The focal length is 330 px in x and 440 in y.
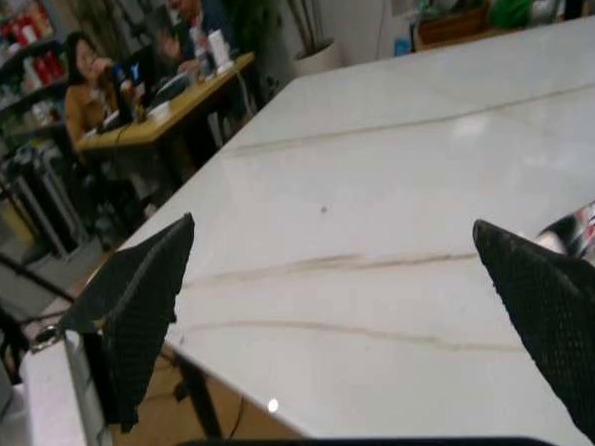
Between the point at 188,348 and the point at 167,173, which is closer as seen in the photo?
the point at 188,348

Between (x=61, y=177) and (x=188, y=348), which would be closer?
(x=188, y=348)

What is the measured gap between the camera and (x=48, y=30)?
2.28 metres

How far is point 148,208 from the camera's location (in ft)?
7.13

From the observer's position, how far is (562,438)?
217 millimetres

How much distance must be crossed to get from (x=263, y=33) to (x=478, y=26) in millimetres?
1764

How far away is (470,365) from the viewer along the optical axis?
0.911ft

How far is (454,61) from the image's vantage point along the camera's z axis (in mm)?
718

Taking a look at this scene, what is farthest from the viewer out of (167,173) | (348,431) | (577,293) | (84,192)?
(84,192)

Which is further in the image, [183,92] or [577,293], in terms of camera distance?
[183,92]

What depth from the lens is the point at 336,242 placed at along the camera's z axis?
44.9 centimetres

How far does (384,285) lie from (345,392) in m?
0.11

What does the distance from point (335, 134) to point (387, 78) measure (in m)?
0.21

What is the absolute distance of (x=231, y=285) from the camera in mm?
470

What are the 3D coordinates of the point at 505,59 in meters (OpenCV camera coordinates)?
(0.414, -0.244, 0.633)

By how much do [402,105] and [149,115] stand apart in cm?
136.6

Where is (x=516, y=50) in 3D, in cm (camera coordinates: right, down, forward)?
(44.2, -26.1, 64.1)

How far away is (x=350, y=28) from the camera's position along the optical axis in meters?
2.59

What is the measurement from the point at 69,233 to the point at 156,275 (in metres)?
3.10

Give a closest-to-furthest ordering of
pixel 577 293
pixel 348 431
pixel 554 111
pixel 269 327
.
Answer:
pixel 577 293 < pixel 348 431 < pixel 269 327 < pixel 554 111

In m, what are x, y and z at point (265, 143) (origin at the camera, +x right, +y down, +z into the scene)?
(-0.078, -0.146, 0.791)

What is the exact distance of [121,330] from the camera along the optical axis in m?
0.08

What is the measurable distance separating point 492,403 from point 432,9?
83.89 inches
